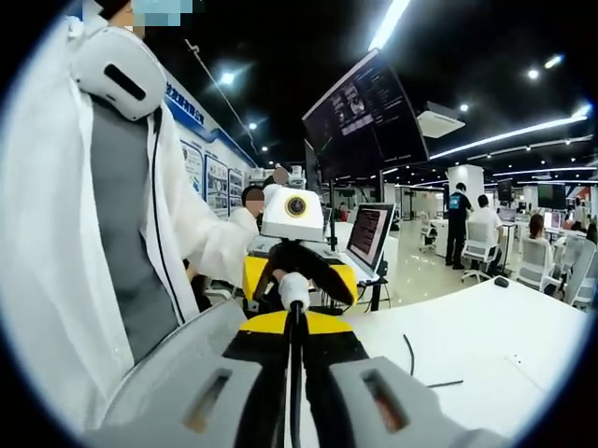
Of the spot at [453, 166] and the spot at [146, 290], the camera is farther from the spot at [453, 166].
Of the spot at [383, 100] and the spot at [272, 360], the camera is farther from the spot at [383, 100].
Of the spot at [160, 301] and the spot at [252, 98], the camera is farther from the spot at [252, 98].
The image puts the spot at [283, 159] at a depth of 194.4 in.
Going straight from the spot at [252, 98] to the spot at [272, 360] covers 144.8 in.
